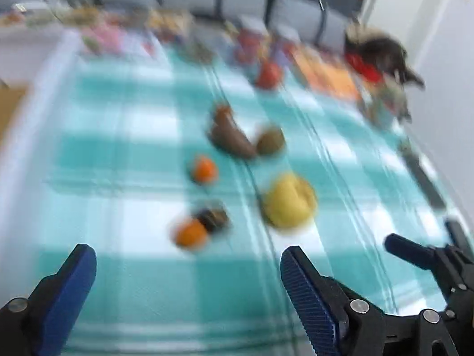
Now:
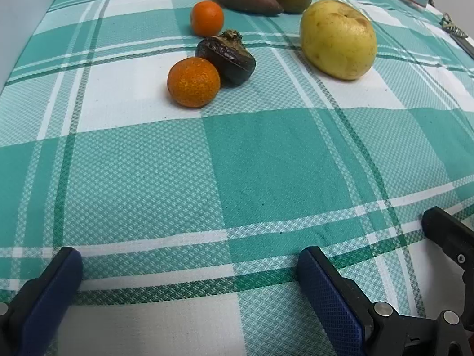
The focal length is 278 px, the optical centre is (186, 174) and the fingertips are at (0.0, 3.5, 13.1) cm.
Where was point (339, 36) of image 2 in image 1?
[288, 208]
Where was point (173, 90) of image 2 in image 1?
[176, 238]
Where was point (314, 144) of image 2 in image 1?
[254, 282]
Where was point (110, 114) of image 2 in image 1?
[133, 243]
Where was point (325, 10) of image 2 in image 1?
[285, 186]
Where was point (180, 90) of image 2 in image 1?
[181, 241]
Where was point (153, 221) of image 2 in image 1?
[159, 315]
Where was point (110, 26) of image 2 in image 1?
[129, 148]
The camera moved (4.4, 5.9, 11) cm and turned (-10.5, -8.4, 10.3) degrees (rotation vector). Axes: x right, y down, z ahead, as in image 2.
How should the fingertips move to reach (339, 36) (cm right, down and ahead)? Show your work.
Same point in image 1: (288, 208)
Lens distortion: too large to triangulate
Depth by eye ≈ 15.5 cm
Right of the camera ≈ 10.7 cm
Down from the camera ≈ -9.6 cm
Offset = (right, down, depth) - fingertips = (10.7, -9.6, 15.5) - (0.0, 3.5, 13.1) = (10.7, -13.1, 2.4) cm
Would the fingertips close on that exact spot? no
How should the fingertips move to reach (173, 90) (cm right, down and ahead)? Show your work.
Same point in image 1: (176, 238)
Lens distortion: small
Without the rotation = (176, 238) rotated by (10.5, 8.4, -10.3) degrees = (223, 184)
Parallax in y = 184 - 90 = 94 px
Pixels from centre = 184 - 174 = 10 px
Depth = (focal length × move down - pixels from centre × move ahead) / parallax = (278 × 5.9 - 10 × 11) / 94 = (1640.2 - 110) / 94 = 1530.2 / 94 = 16.3 cm
Right of the camera ≈ -0.8 cm
Down from the camera ≈ -5.1 cm
Offset = (right, down, depth) - fingertips = (-0.8, -5.1, 16.3) - (0.0, 3.5, 13.1) = (-0.8, -8.6, 3.2) cm
Would the fingertips close on that exact spot? no
